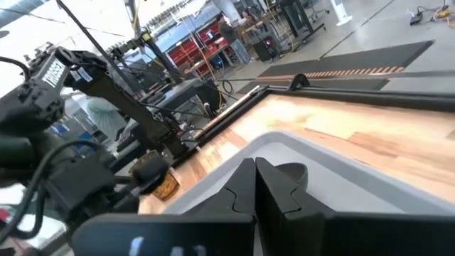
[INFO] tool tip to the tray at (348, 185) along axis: 0.169 metres
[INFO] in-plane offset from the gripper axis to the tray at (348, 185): Right: 0.151 metres, then down: 0.124 metres
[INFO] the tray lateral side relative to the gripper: Right
